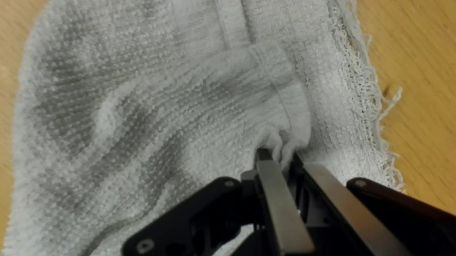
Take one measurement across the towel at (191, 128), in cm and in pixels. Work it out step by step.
Physical size ≈ 21.4 cm
Endpoints: (13, 128), (383, 128)
Size in the image = 383 - 13 = 370 px
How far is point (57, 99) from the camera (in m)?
0.147
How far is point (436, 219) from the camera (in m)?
0.097
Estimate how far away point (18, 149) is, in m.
0.139
